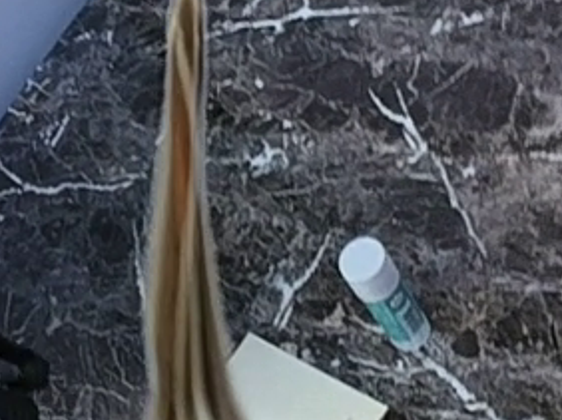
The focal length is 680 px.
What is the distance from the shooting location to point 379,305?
0.333 metres

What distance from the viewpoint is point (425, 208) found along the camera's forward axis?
1.399ft

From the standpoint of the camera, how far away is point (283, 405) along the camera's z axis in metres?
0.392

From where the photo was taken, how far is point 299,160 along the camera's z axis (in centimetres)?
49.9

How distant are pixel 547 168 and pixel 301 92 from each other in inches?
8.36

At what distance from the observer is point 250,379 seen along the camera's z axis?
0.411 metres

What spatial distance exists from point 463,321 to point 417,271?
4.5 centimetres

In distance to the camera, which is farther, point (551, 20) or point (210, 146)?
point (210, 146)

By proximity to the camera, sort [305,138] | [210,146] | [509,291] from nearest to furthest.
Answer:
1. [509,291]
2. [305,138]
3. [210,146]

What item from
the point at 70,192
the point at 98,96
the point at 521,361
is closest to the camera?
the point at 521,361

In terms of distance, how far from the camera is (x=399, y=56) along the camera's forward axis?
0.511 m

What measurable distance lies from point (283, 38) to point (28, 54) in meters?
0.399

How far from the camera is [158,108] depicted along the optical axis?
61.4 cm

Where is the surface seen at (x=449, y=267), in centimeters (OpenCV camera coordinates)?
(10.0, 3.4, 39.8)

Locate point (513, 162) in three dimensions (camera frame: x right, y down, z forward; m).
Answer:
(0.147, -0.029, 0.416)

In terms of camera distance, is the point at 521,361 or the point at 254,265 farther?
the point at 254,265

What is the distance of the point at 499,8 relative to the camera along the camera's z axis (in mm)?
491

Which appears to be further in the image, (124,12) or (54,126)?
(124,12)

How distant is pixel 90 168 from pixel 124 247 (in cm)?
11.6

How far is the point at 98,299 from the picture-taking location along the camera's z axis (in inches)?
20.02

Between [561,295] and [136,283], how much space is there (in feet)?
0.988

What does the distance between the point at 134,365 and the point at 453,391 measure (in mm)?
221

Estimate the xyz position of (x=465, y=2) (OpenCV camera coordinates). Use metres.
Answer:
(0.148, -0.161, 0.512)
